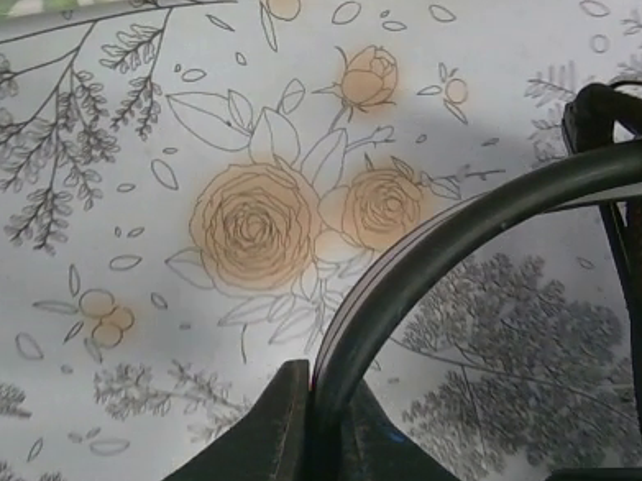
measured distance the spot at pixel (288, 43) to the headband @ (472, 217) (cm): 10
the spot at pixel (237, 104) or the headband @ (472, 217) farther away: spot at pixel (237, 104)
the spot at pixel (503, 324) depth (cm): 23
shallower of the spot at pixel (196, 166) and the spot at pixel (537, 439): spot at pixel (196, 166)
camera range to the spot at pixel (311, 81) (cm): 19
